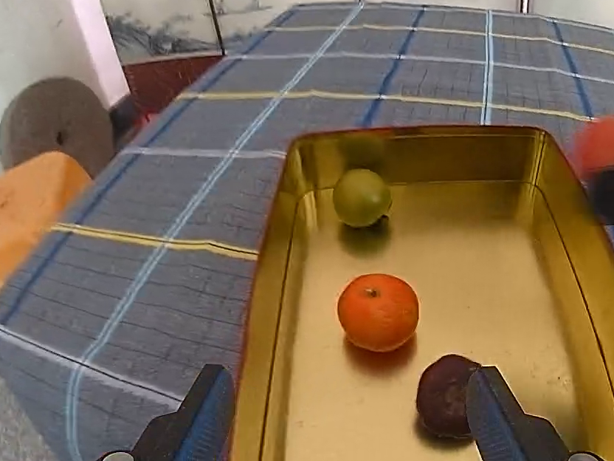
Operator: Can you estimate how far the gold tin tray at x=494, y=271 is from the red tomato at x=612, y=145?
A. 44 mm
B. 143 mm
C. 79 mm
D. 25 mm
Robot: B.
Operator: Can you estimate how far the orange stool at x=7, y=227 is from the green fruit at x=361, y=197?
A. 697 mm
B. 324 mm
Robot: A.
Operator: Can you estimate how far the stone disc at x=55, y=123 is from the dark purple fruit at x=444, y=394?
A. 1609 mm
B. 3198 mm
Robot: A.
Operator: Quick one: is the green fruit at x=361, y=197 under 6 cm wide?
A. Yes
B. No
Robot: A.
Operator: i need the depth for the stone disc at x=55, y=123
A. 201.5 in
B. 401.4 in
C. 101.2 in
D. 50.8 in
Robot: D.
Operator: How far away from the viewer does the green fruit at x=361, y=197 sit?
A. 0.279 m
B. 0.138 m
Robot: A.
